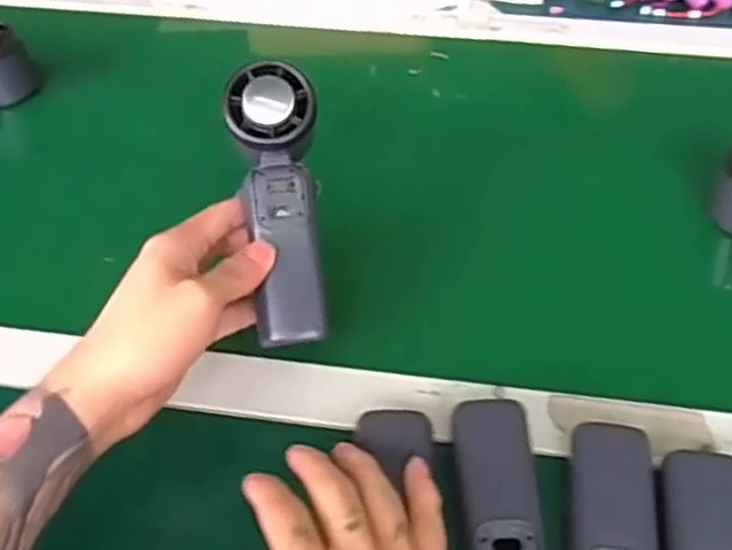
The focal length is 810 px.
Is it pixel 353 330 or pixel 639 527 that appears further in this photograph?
pixel 353 330

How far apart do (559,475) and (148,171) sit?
1.940 feet

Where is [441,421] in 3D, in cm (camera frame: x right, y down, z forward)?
(4.2, 8.0, 45.7)

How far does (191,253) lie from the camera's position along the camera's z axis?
44.6 centimetres

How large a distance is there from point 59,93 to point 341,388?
0.46 meters

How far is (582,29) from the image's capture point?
730mm

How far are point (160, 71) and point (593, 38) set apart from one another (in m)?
0.44

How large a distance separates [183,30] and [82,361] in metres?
0.52

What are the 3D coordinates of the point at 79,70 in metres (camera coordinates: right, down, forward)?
(-0.277, -0.199, 0.778)

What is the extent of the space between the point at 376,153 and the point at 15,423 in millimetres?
401

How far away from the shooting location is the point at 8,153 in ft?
2.41

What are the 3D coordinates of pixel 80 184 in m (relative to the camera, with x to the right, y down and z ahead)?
(-0.284, -0.092, 0.815)

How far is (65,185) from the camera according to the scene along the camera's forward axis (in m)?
0.80

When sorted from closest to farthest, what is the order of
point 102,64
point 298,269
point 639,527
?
point 639,527 → point 298,269 → point 102,64

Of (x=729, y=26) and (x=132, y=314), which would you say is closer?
(x=132, y=314)

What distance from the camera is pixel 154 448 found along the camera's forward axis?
46.7 cm

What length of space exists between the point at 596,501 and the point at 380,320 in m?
0.32

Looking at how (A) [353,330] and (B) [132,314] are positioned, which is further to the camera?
(A) [353,330]

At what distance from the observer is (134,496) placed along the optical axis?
0.46 m

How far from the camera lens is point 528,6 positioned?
77.6 centimetres

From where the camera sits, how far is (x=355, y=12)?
78.0cm

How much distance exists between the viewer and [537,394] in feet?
1.54

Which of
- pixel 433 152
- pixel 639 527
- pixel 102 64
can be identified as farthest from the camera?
pixel 102 64
